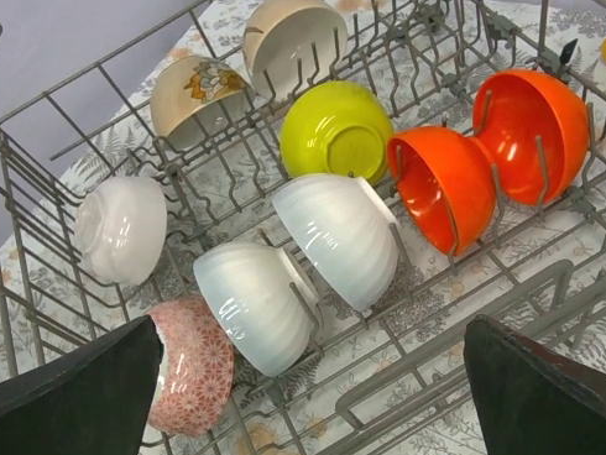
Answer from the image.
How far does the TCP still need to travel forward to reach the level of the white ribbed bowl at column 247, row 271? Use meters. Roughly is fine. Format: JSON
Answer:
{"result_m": 0.17}
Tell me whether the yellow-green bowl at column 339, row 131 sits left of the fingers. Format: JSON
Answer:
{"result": false}
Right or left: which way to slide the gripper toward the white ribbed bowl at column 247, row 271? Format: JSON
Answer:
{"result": "left"}
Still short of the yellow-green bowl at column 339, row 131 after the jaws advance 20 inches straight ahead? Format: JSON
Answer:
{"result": false}
